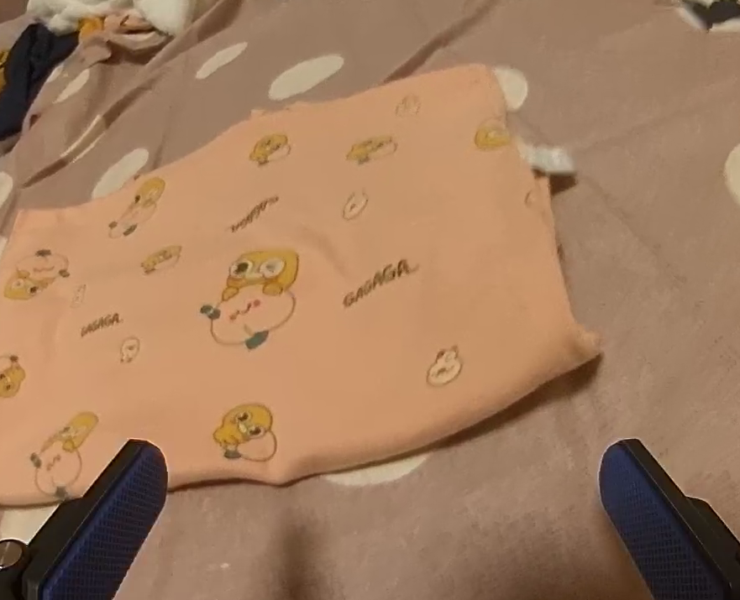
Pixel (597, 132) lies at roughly 22.1 cm from the camera.
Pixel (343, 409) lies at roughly 17.0 cm from the camera.
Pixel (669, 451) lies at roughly 12.8 cm from the camera.
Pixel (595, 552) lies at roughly 12.0 cm from the camera.
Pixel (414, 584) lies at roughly 13.4 cm from the camera.
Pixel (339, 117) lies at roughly 26.8 cm from the camera.
